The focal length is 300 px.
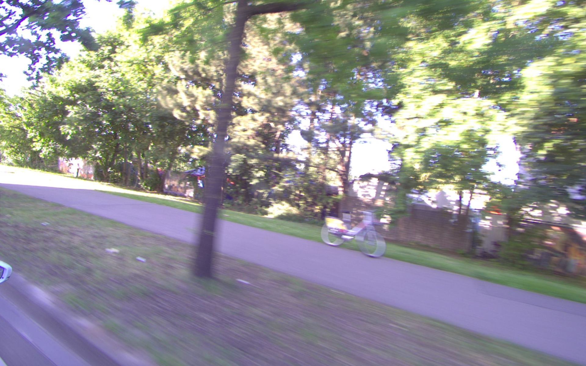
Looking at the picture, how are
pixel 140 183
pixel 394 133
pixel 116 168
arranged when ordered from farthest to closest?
pixel 116 168 → pixel 140 183 → pixel 394 133

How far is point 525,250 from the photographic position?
11812 millimetres

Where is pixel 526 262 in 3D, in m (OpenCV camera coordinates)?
(8.74, 2.60, 11.33)

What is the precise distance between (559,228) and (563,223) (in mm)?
2551

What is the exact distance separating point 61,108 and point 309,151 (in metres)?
16.7

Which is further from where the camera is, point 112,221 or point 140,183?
point 140,183

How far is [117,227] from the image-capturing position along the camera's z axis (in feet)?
22.0

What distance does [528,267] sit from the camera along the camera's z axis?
36.8 ft

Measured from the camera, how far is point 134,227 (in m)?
6.87

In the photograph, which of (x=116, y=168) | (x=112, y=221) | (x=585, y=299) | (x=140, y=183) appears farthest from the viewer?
(x=116, y=168)

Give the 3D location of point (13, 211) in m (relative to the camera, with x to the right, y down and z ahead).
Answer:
(-6.62, 0.47, 7.11)

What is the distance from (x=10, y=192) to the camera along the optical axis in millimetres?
9996

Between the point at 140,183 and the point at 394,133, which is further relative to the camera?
the point at 140,183

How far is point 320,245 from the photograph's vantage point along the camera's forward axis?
7.46m

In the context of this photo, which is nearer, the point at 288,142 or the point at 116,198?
the point at 116,198

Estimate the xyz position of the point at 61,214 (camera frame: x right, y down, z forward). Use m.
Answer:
(-5.74, 0.55, 7.42)

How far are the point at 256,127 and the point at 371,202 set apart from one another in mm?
6907

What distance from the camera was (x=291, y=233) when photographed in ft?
28.5

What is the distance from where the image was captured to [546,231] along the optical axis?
459 inches

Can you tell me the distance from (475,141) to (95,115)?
21468 mm

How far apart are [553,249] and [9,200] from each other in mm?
18196

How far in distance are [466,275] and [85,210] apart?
9.72 m

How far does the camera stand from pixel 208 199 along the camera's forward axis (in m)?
3.69
